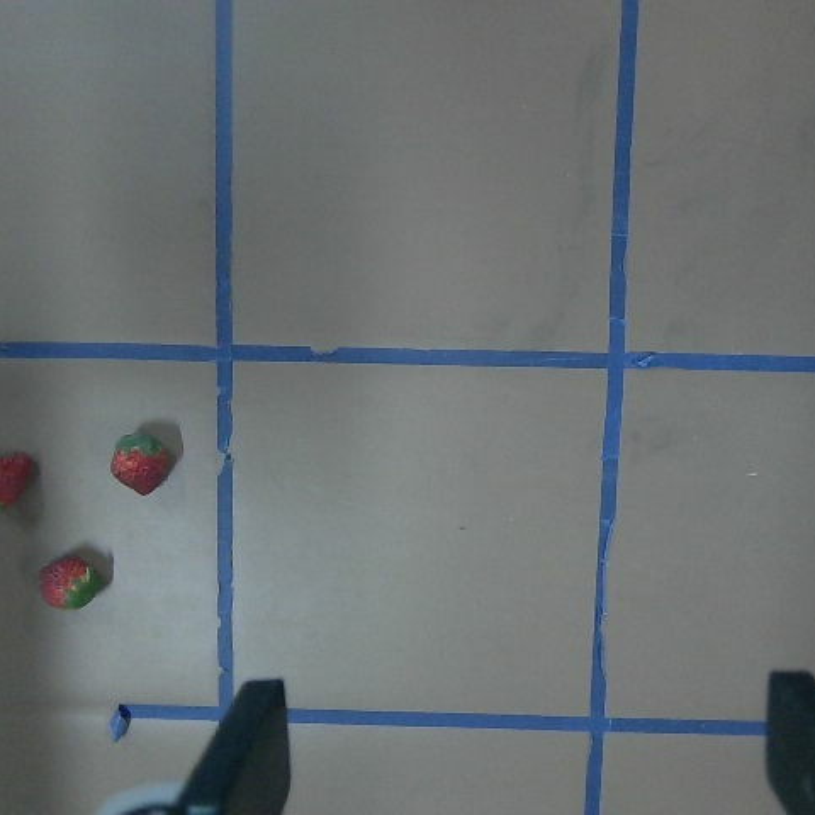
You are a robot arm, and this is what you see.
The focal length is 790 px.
- hand lateral shift for the strawberry at pixel (141, 466): Left: 20.6 cm
- jaw tips to the strawberry at pixel (141, 466) forward along the gripper's pointing direction: 30.7 cm
